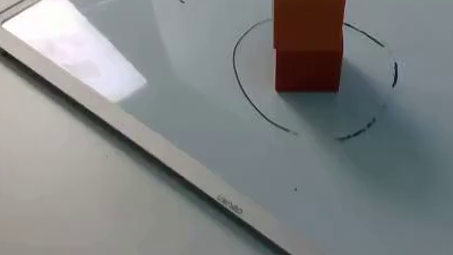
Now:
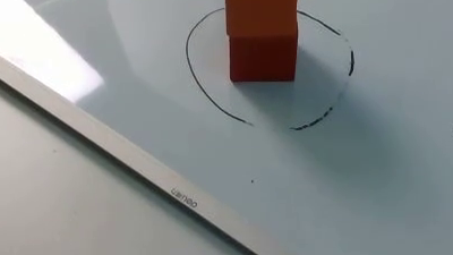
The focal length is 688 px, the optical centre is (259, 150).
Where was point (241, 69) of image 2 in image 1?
[287, 80]
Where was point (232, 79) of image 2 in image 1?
[277, 90]
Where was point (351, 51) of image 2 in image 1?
[395, 63]
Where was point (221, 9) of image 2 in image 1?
[268, 21]
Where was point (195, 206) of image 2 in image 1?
[240, 213]
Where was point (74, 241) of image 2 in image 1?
[121, 242]
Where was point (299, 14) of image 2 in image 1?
[345, 26]
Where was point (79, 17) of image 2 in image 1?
[130, 26]
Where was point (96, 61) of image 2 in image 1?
[146, 69]
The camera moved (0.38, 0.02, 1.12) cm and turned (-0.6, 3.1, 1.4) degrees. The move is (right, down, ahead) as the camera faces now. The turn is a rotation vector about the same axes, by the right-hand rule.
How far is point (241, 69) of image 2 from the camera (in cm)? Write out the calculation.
In image 1: (287, 80)
Lens distortion: small
Corrected for the turn = (287, 80) rotated by (0.6, -3.1, -1.4) degrees = (248, 73)
Parallax in x = 248 − 241 = 7 px, too small to triangulate
Estimated depth ≈ 52.1 cm
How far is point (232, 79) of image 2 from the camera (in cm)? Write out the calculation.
In image 1: (277, 90)
Lens distortion: small
Corrected for the turn = (277, 90) rotated by (0.6, -3.1, -1.4) degrees = (238, 83)
Parallax in x = 238 − 232 = 6 px, too small to triangulate
Estimated depth ≈ 53.1 cm
